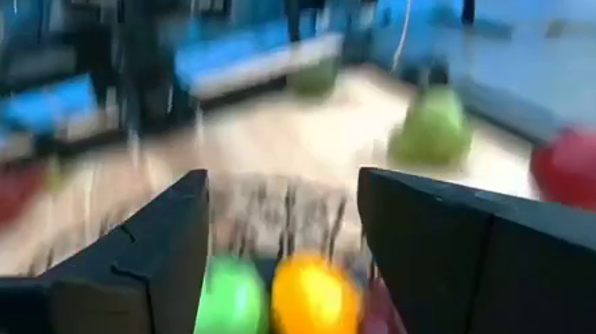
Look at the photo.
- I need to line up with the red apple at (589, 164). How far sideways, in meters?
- It's 0.272 m to the right.
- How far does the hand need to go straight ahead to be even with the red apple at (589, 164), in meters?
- 0.221 m from the fingertips.
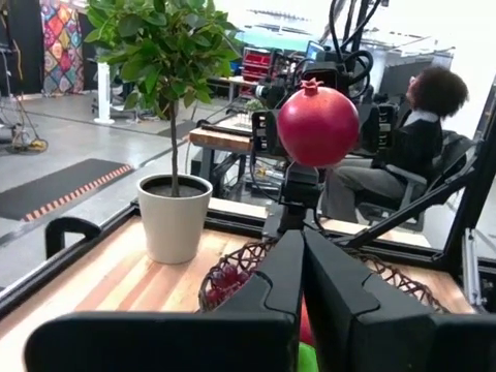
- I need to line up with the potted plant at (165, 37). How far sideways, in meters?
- It's 0.160 m to the left.
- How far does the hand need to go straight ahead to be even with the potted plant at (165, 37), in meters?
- 0.390 m from the fingertips.
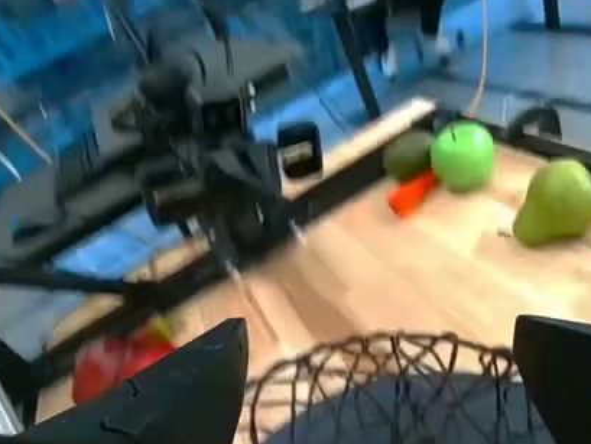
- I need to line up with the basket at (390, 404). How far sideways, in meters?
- It's 0.033 m to the right.
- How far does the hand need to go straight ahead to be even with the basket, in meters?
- 0.239 m from the fingertips.
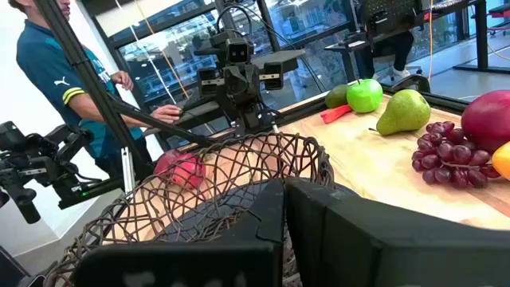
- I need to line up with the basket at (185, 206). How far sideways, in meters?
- It's 0.155 m to the left.
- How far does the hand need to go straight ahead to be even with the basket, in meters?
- 0.325 m from the fingertips.
